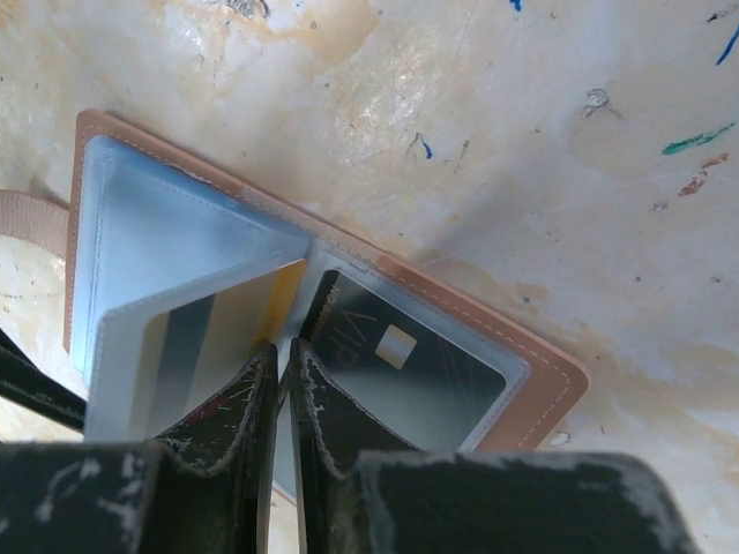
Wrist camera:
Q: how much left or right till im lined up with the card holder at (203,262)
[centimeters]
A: 2.3 to the left
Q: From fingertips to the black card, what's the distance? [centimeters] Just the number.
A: 3.9
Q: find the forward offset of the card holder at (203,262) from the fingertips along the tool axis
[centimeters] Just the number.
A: 1.8
